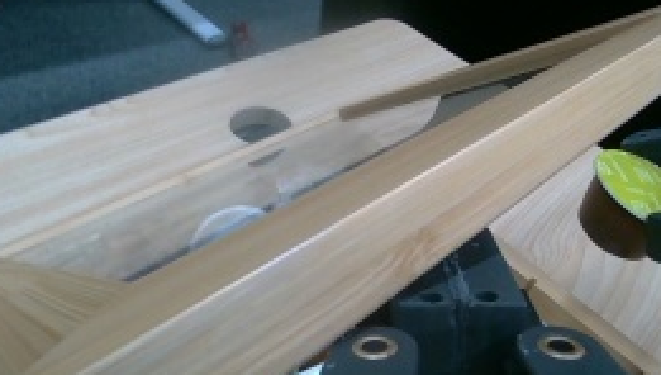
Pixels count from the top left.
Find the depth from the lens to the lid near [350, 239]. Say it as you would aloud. Eight centimetres.
